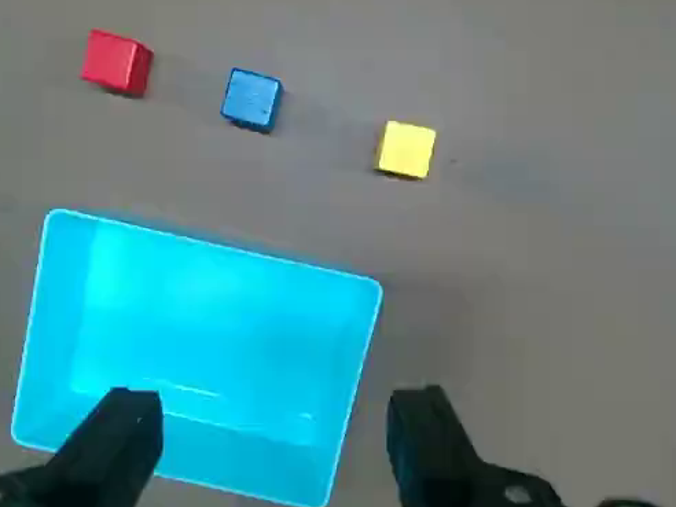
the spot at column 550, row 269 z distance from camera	24 inches
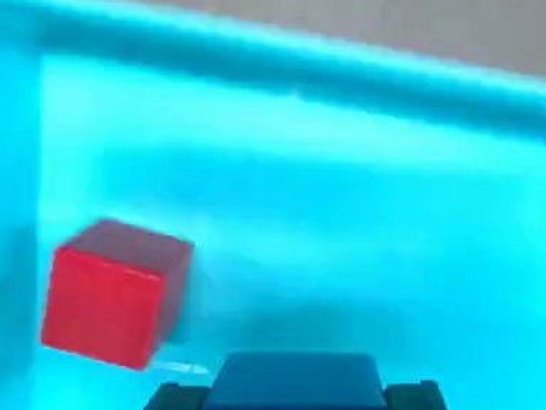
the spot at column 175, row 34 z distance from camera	8 inches
